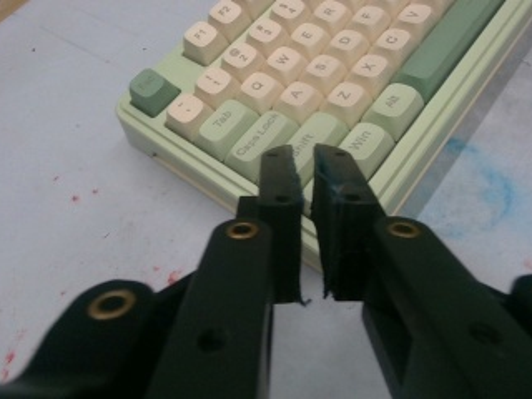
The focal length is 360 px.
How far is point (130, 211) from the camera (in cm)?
18.5
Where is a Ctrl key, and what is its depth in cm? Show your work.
Pixel: (153, 92)
Endpoints: (136, 106), (163, 79)
Size in pixels = √((163 - 136)² + (106 - 79)²) = 38 px
Physical size ≈ 1.8 cm
Depth = focal length · physical size / size in pixels = 360 · 1.8 / 38 = 17.1 cm
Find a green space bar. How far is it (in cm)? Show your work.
Pixel: (424, 70)
Endpoints: (433, 30), (463, 54)
Size in pixels = √((463 - 433)² + (54 - 30)²) = 38 px
Physical size ≈ 1.7 cm
Depth = focal length · physical size / size in pixels = 360 · 1.7 / 38 = 16.1 cm
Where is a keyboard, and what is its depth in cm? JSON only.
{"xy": [358, 75], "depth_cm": 15.6}
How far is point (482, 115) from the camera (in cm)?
16.8
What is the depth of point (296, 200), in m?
0.084
